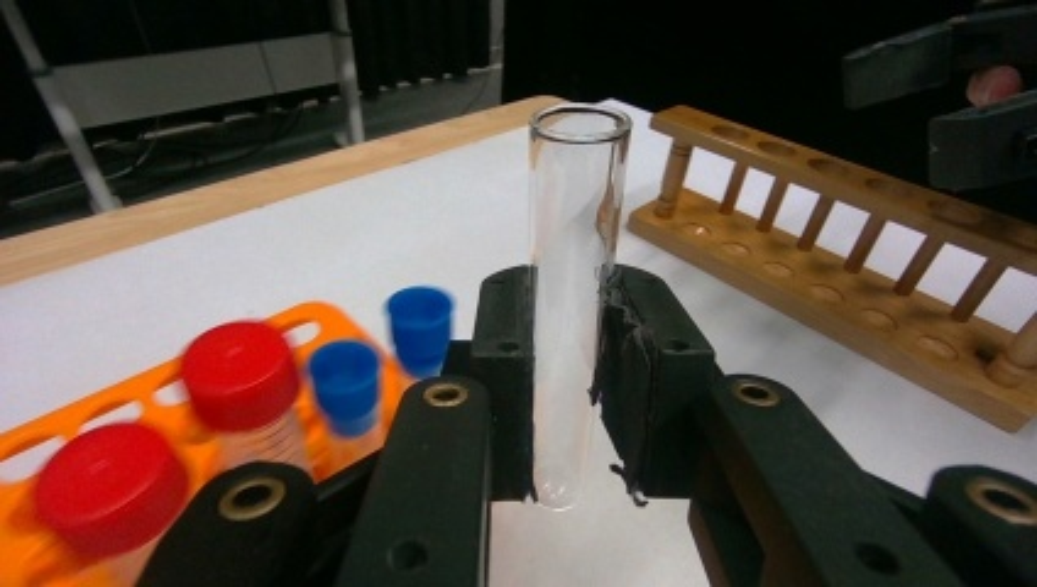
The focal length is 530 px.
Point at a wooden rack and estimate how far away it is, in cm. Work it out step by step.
Pixel: (923, 336)
Endpoints: (814, 326), (888, 177)
Span in pixels = √((888 - 814)² + (326 - 177)²) = 166 px
Actual span ≈ 8.9 cm
Depth = focal length · actual span / span in pixels = 530 · 8.9 / 166 = 28.4 cm
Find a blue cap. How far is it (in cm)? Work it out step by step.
Pixel: (343, 360)
Endpoints: (343, 341), (343, 434)
Span in pixels = 434 - 341 = 93 px
Actual span ≈ 2.1 cm
Depth = focal length · actual span / span in pixels = 530 · 2.1 / 93 = 12.0 cm
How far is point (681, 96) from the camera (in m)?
1.095
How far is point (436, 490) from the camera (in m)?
0.055
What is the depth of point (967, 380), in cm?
26.7
